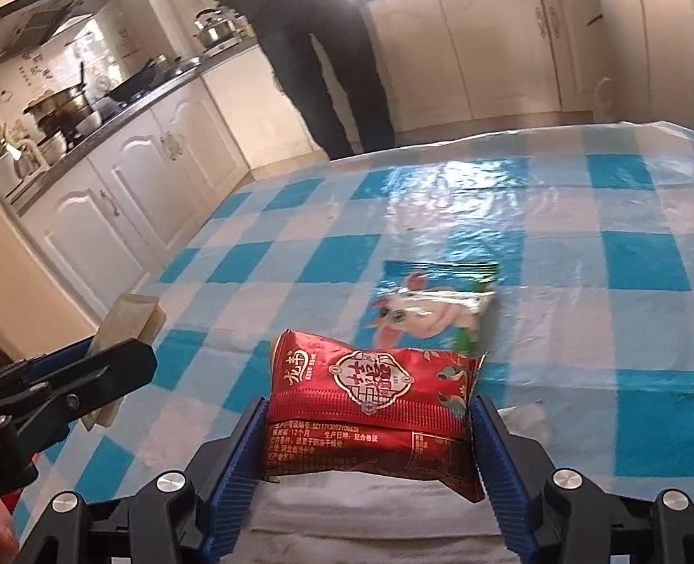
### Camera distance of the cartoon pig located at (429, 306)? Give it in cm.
21.4

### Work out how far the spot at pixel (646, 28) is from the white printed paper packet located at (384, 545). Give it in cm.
99.2

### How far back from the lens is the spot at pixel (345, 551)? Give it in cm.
12.6

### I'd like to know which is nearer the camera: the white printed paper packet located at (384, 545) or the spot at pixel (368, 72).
white printed paper packet located at (384, 545)

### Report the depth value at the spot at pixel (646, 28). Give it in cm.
51.9

